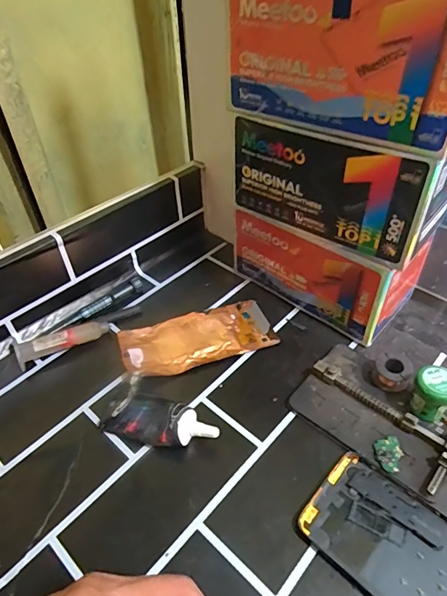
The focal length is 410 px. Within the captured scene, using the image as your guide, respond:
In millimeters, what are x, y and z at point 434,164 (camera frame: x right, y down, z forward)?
(140, -89, 275)

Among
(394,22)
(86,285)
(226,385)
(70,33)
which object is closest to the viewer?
(394,22)

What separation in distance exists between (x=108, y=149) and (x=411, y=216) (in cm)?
71.4

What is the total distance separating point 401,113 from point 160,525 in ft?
1.056

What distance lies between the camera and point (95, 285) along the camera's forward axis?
18.18 inches

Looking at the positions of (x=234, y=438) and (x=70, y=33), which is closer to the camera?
(x=234, y=438)

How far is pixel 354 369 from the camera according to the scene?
0.379m

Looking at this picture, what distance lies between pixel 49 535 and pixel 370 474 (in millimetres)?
238

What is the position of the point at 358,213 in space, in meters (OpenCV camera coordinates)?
(0.108, -0.068, 0.330)

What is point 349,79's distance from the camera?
0.896 ft

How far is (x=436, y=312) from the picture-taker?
438 millimetres

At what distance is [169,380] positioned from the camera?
38.1cm

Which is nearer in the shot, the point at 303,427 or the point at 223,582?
the point at 223,582

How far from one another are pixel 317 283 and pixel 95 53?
26.28 inches

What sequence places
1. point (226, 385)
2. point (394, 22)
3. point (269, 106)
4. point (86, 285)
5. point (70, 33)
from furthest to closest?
point (70, 33) → point (86, 285) → point (226, 385) → point (269, 106) → point (394, 22)

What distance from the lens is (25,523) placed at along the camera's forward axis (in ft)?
0.975

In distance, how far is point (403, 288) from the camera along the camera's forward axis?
15.91 inches

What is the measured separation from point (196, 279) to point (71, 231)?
0.154 metres

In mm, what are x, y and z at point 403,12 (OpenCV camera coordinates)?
(102, -163, 236)

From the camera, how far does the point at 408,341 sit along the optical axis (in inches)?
16.18

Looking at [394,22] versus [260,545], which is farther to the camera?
[260,545]

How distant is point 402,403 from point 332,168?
20.2cm

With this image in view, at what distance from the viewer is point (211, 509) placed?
30.2 cm
